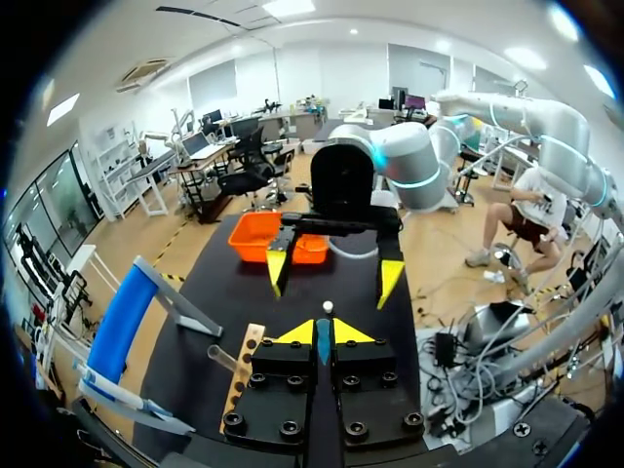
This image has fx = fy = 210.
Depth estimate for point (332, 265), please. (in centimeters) 60.0 centimeters
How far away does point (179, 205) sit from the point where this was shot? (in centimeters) 256.5 centimeters
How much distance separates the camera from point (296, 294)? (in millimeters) 533 millimeters
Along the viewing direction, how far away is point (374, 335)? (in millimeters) 435 millimeters
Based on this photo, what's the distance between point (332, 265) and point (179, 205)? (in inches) 118.8 inches
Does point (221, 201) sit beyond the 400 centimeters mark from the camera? No
